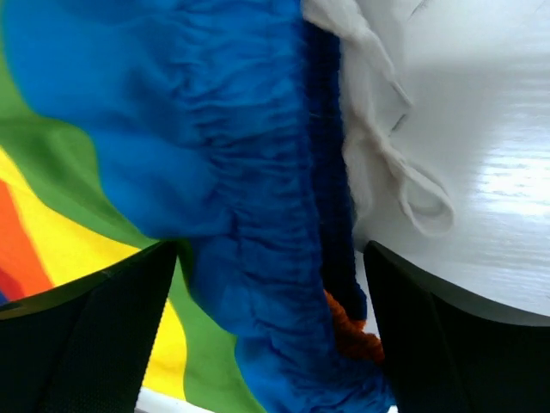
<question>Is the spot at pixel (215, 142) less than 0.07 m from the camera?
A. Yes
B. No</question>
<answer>B</answer>
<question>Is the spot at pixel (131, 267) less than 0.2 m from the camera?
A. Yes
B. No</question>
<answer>A</answer>
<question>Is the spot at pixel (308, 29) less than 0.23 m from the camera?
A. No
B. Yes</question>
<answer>B</answer>
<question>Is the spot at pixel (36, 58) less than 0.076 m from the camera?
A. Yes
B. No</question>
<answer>B</answer>
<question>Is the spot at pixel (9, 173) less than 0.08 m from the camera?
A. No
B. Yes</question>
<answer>A</answer>
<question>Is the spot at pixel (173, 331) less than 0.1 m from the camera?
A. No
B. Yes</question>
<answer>A</answer>
